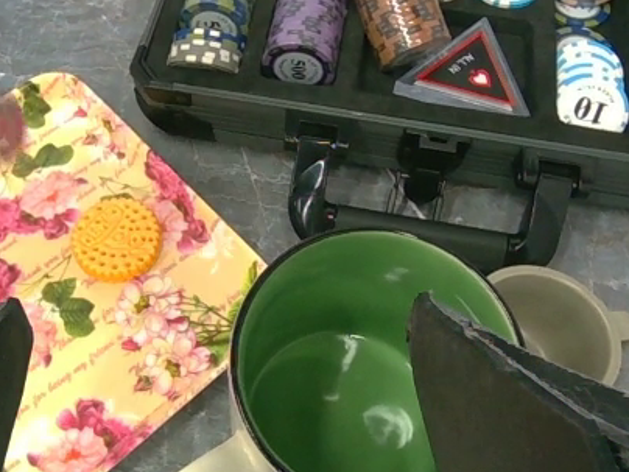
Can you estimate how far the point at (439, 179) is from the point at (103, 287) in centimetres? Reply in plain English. Just about 18.6 cm.
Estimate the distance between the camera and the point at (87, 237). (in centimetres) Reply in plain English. Maybe 34.3 cm.
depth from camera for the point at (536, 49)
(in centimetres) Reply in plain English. Approximately 38.5 cm.
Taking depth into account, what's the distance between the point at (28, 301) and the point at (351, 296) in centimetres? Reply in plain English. Around 16.7 cm.
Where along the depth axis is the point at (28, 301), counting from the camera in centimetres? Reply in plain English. It's 33.4 cm away.
